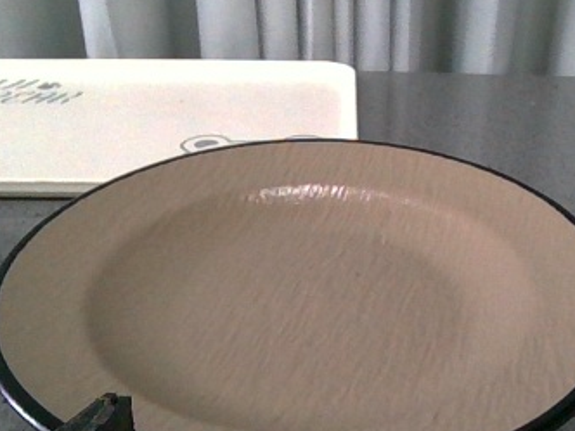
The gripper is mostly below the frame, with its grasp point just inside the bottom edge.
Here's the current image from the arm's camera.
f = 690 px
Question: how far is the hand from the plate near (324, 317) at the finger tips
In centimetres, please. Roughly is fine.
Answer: approx 18 centimetres

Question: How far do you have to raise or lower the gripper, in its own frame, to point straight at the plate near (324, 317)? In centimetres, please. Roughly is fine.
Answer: 9 centimetres down

